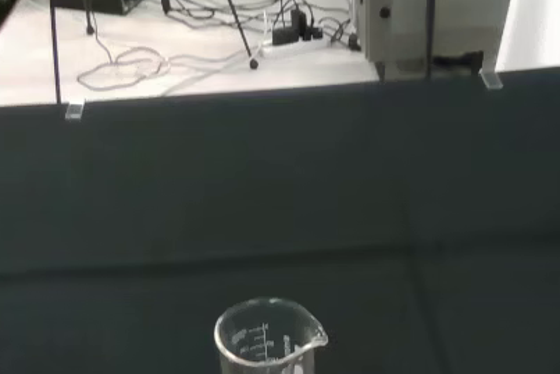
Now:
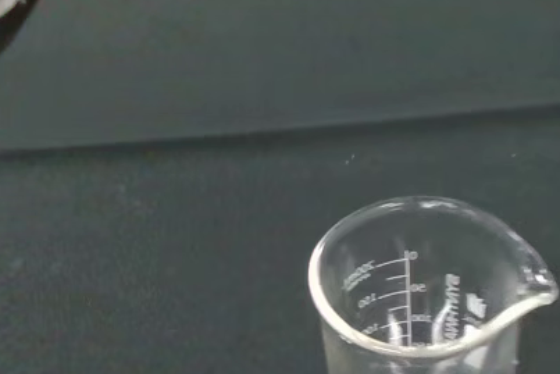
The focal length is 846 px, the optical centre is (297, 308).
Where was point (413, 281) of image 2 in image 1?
[267, 339]
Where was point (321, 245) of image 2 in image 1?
[220, 320]
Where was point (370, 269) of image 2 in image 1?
[245, 332]
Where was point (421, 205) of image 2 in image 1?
[269, 301]
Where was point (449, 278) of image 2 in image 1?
[285, 338]
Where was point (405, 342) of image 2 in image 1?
[264, 372]
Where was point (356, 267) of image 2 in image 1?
[237, 332]
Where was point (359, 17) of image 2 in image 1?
[247, 189]
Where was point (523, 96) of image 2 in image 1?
[342, 241]
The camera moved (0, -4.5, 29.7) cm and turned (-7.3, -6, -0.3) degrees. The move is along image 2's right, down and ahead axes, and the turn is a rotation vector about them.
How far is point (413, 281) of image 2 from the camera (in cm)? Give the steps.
In image 1: (267, 339)
Lens distortion: small
Corrected for the turn = (267, 339) rotated by (7.3, 6, 0.3) degrees = (356, 231)
Parallax in x = 356 - 413 = -57 px
Pixels from centre = 356 - 297 = 59 px
Depth = (focal length × move right - pixels from centre × move ahead) / parallax = (846 × 0 - 59 × 29.7) / (-57) = (0 - 1752.3) / (-57) = -1752.3 / (-57) = 30.7 cm
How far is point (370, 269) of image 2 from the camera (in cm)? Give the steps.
In image 1: (245, 332)
Lens distortion: small
Corrected for the turn = (245, 332) rotated by (7.3, 6, 0.3) degrees = (334, 224)
Parallax in y = 224 - 269 = -45 px
Pixels from centre = 224 - 308 = -84 px
Depth = (focal length × move down - pixels from centre × move ahead) / parallax = (846 × (-4.5) - (-84) × 29.7) / (-45) = (-3807 - (-2494.8)) / (-45) = -1312.2 / (-45) = 29.2 cm
